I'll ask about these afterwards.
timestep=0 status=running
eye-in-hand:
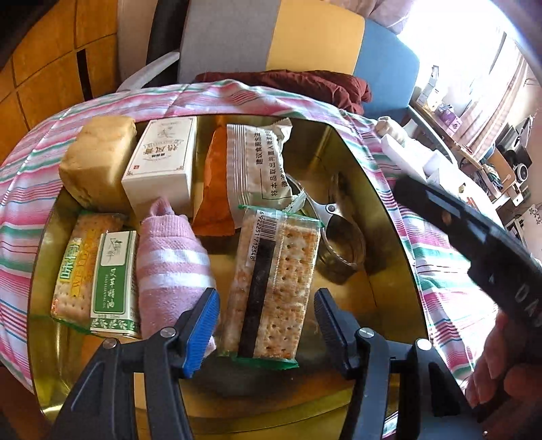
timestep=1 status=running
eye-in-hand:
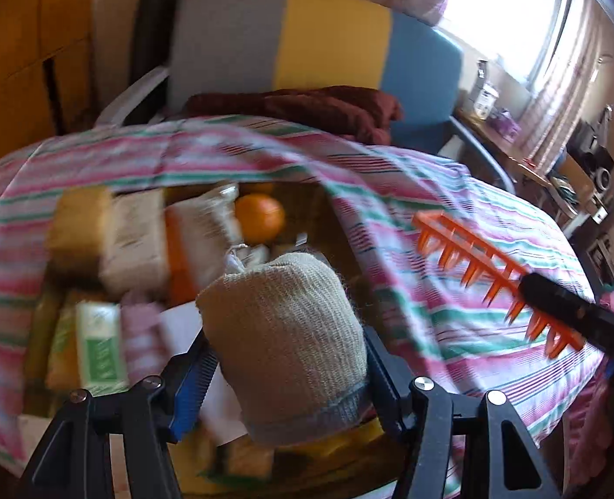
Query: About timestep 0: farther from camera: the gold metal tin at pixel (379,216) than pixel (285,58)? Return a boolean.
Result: False
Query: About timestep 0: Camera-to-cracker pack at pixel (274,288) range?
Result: 113 millimeters or so.
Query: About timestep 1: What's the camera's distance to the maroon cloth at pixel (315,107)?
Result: About 590 millimeters from the camera.
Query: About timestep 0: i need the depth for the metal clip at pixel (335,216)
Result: I'd say 178 millimeters.
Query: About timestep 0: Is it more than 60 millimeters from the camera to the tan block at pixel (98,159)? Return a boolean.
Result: True
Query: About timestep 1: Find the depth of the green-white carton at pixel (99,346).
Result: Close to 126 millimeters.
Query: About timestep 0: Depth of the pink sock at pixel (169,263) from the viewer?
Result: I'd say 111 millimeters.
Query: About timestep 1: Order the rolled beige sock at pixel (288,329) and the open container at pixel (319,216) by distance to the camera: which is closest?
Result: The rolled beige sock is closer to the camera.
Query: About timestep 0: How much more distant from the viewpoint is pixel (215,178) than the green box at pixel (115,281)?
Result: Pixel (215,178) sits 44 millimeters further back.
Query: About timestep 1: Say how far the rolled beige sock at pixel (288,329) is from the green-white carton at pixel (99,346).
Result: Roughly 138 millimeters.
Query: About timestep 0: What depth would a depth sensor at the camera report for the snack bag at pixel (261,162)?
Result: Depth: 144 millimeters.
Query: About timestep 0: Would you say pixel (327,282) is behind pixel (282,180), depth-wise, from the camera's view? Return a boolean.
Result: True
